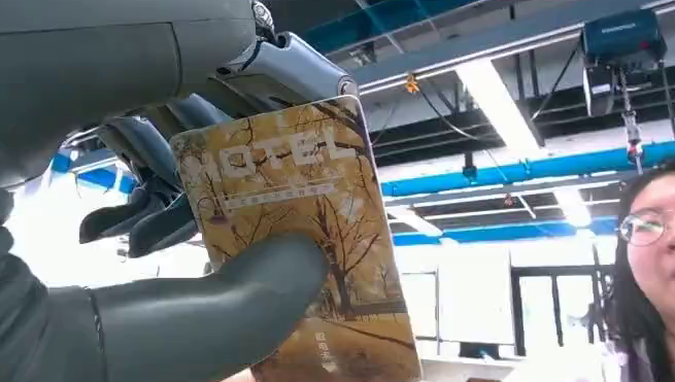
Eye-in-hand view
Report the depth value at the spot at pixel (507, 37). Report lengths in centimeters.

229.8 cm

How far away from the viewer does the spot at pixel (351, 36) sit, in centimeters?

272.4 cm

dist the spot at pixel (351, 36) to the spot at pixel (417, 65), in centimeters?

47.0 cm

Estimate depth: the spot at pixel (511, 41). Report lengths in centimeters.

227.3 cm

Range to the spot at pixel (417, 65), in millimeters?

2559 mm

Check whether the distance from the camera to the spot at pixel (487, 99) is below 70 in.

nope

